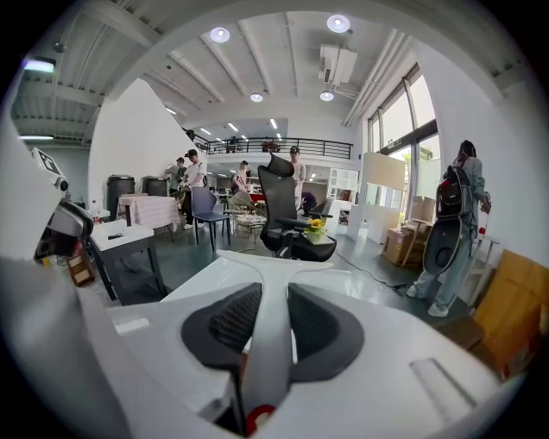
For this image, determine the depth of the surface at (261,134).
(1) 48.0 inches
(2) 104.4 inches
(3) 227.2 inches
(3)
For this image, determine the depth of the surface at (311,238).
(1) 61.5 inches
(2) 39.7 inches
(2)
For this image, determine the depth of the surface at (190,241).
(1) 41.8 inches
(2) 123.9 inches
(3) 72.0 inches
(3)
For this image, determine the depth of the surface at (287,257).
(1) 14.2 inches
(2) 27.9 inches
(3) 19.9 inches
(3)
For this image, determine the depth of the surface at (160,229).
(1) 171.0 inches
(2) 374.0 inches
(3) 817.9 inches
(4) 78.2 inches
(4)
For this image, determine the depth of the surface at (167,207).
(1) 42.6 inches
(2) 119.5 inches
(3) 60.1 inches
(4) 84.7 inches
(3)
